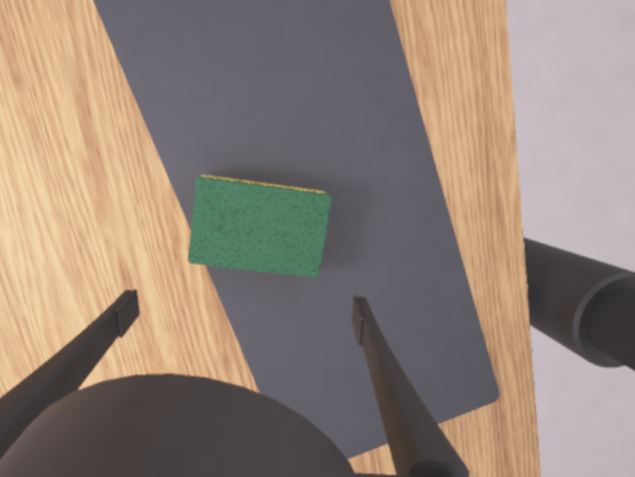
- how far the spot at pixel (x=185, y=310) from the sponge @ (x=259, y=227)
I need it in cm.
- Somewhere around 10.3 centimeters.
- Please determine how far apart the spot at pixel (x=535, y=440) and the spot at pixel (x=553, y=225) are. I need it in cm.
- ~92.9 centimeters
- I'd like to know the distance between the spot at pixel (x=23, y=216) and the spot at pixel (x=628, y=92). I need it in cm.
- Just about 144.6 centimeters.
